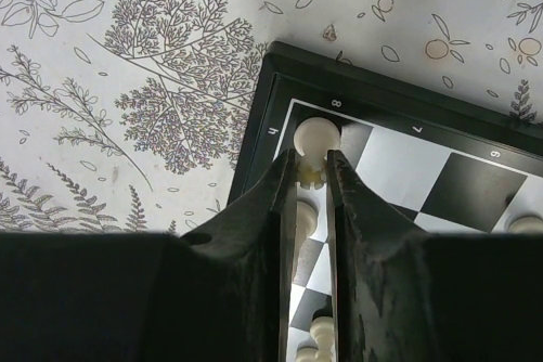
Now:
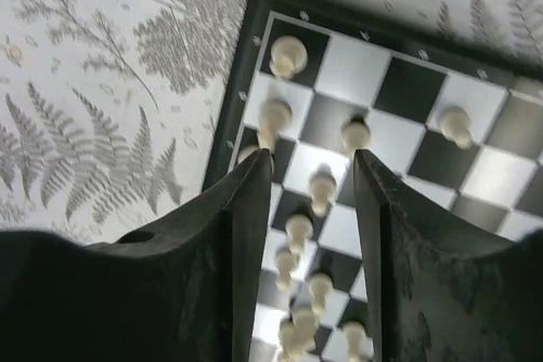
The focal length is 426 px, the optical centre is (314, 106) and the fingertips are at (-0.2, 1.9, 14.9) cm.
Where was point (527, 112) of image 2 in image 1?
out of view
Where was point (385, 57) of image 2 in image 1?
[442, 153]
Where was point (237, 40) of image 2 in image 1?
[248, 118]
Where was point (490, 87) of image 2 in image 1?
out of view
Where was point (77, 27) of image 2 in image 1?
[45, 96]
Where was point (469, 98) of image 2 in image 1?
out of view
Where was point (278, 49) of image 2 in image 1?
[301, 134]
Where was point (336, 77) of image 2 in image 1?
[377, 170]
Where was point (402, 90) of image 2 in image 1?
[463, 192]
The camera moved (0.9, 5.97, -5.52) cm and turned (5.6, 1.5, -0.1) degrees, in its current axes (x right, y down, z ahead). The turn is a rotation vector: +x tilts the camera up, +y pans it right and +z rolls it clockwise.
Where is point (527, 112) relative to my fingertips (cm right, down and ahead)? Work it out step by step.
Match in image 1: out of view, so can't triangulate
Estimated depth ≈ 22.0 cm
Right of the camera = (x - centre x) · depth / focal length = (527 - 314) · 22.0 / 426 = 11.0 cm
Down from the camera = (y - centre y) · depth / focal length = (112 - 106) · 22.0 / 426 = 0.3 cm
Offset = (right, down, depth) - fingertips = (11.0, 0.3, 22.0) - (-0.2, 1.9, 14.9) = (11.2, -1.6, 7.1) cm
Would the fingertips close on that exact spot? no
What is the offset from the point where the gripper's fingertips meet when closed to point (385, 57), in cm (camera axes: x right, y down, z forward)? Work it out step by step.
Match in image 1: (442, 153)
Lens distortion: small
With the camera's turn undone = (442, 153) rotated by (-5.6, -1.5, 0.1) degrees = (432, 195)
Disparity in y = 195 - 57 = 138 px
Pixels from centre = 195 - 106 = 89 px
Depth = (focal length · move down - pixels from centre · move ahead) / disparity = (426 · 5.97 - 89 · (-5.52)) / 138 = (2543.22 - (-491.28)) / 138 = 3034.5 / 138 = 22.0 cm
Right of the camera = (x - centre x) · depth / focal length = (385 - 314) · 22.0 / 426 = 3.7 cm
Down from the camera = (y - centre y) · depth / focal length = (57 - 106) · 22.0 / 426 = -2.5 cm
Offset = (right, down, depth) - fingertips = (3.7, -2.5, 22.0) - (-0.2, 1.9, 14.9) = (3.9, -4.4, 7.1) cm
Would the fingertips close on that exact spot? no
